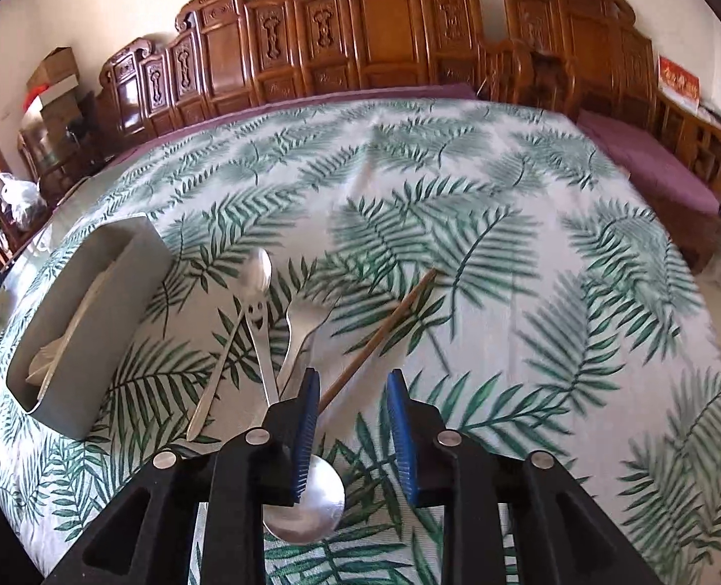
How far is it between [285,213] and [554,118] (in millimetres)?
522

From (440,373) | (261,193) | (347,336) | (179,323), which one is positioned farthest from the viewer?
(261,193)

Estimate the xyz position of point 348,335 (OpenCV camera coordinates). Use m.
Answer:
(-0.007, 0.026, 0.187)

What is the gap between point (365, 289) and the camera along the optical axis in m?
0.209

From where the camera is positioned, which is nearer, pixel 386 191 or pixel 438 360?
pixel 438 360

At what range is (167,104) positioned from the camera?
1128 mm

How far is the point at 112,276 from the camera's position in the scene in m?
0.185

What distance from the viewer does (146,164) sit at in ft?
1.738

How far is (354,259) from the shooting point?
22.9cm

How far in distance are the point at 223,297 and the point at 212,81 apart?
139.2 centimetres

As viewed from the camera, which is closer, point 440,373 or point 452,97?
point 440,373

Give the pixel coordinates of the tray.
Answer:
[79, 345]

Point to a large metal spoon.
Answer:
(312, 501)

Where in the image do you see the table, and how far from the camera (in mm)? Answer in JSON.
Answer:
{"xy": [531, 215], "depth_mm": 241}

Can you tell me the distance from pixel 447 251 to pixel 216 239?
0.211m

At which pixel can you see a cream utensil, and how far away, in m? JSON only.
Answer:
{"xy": [214, 376], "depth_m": 0.178}

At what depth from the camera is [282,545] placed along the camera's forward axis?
10.9cm

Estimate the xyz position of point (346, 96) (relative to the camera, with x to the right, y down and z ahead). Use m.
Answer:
(-0.046, -0.703, 0.944)

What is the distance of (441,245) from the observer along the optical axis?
22.7 cm

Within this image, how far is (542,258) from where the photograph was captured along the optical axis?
20.7 cm

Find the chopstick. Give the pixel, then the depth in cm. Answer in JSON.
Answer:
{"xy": [380, 335], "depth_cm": 18.2}

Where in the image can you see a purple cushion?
[646,165]

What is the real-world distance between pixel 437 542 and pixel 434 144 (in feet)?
1.280
